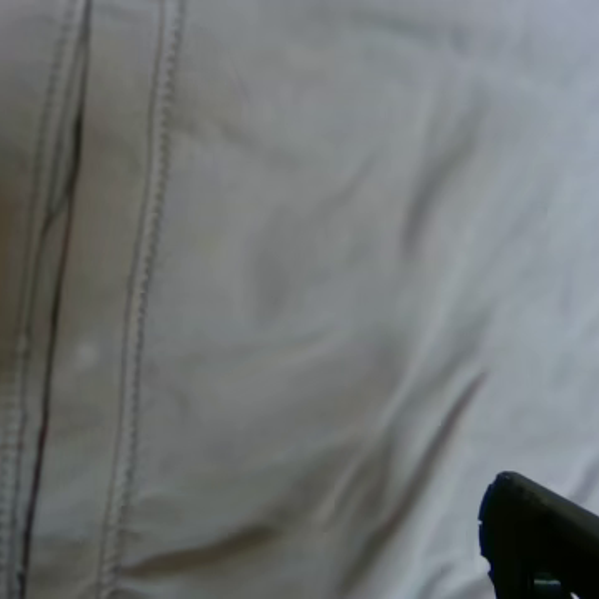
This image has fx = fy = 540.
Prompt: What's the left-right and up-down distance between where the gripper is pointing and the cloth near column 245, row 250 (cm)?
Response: 0.5cm right, 1.9cm up.

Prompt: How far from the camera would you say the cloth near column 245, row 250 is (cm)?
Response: 14.9cm.

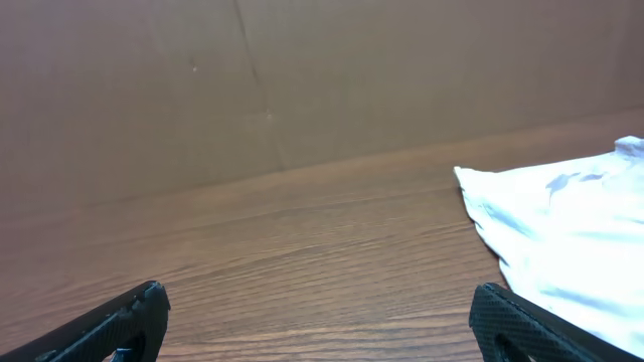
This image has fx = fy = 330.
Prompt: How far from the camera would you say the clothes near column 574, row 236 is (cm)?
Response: 32.0cm.

